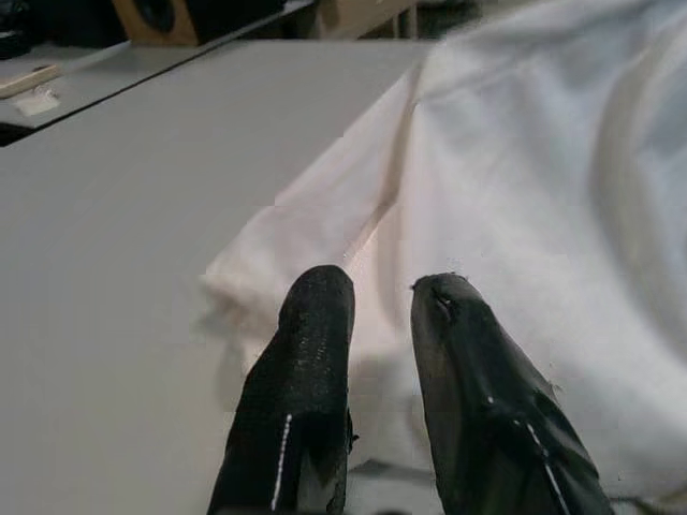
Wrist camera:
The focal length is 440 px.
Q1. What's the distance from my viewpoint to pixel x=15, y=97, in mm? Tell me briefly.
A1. From the viewpoint of this photo, pixel x=15, y=97 is 757mm away.

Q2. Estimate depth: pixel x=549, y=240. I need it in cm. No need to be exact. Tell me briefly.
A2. Looking through the camera, pixel x=549, y=240 is about 17cm away.

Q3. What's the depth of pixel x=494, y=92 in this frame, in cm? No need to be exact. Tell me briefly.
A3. The distance between the lens and pixel x=494, y=92 is 18cm.

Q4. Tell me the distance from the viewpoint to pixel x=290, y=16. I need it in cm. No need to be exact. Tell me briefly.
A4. The depth of pixel x=290, y=16 is 98cm.

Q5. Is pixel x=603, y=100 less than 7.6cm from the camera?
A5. no

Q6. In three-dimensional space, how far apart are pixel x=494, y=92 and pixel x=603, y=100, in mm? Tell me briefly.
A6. The Euclidean distance from pixel x=494, y=92 to pixel x=603, y=100 measures 42mm.

